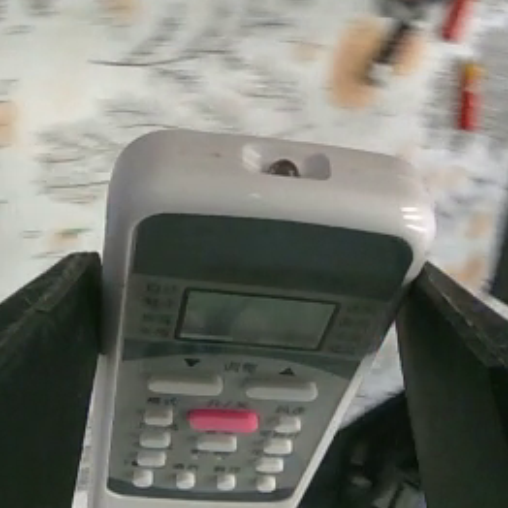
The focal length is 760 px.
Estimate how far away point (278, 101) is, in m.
0.35
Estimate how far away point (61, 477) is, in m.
0.11
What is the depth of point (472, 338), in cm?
9.8
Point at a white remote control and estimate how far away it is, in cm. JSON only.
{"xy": [260, 258], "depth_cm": 12.1}
